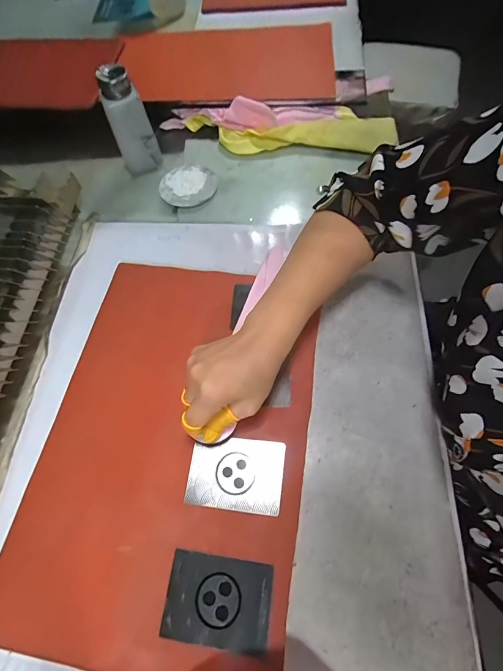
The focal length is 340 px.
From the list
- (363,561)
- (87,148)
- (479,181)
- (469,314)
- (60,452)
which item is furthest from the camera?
(87,148)

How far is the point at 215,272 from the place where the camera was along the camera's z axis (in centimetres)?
43.7

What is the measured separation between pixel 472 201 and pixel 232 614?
36.2cm

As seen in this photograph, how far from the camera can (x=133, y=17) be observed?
2.380 ft

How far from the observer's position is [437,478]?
1.051 ft

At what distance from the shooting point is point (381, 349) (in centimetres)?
38.3

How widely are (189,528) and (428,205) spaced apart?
339 mm

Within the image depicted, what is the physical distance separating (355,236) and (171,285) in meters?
0.225

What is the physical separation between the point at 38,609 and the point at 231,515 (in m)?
0.182

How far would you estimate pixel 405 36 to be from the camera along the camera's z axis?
1.027m

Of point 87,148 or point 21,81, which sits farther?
point 21,81

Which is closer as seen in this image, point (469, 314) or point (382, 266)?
point (469, 314)

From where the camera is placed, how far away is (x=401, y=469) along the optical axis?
12.92 inches

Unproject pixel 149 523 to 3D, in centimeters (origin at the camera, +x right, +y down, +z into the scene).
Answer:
(-9.5, 17.5, 32.0)

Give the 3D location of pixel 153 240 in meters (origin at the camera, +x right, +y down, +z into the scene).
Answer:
(-0.135, -0.131, 0.474)

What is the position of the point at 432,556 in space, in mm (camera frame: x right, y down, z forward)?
(157, 191, 298)

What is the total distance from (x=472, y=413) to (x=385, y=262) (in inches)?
9.05

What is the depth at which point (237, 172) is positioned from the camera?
53.1cm

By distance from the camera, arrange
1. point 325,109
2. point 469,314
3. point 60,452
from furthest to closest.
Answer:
point 325,109
point 60,452
point 469,314

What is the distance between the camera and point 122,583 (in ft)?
0.983

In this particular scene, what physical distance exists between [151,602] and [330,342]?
0.972 ft

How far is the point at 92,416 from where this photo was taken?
37.2 cm

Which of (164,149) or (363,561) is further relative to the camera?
(164,149)
